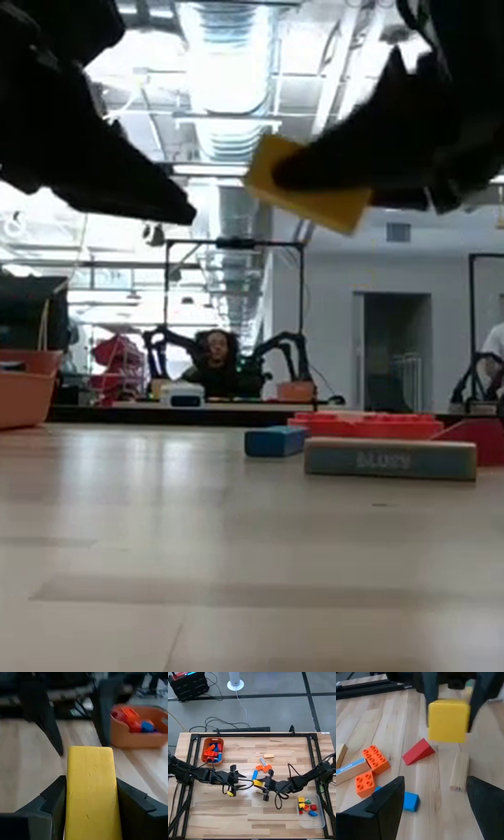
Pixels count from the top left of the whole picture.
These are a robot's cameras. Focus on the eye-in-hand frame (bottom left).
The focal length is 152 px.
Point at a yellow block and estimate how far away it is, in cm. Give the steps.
Pixel: (90, 788)
Endpoints: (66, 792), (117, 792)
Size in pixels = 117 − 66 = 51 px
True size ≈ 2.9 cm
Depth = focal length × true size ÷ size in pixels = 152 × 2.9 ÷ 51 = 8.6 cm
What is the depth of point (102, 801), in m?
0.08
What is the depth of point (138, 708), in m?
0.51
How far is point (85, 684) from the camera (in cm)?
18.2
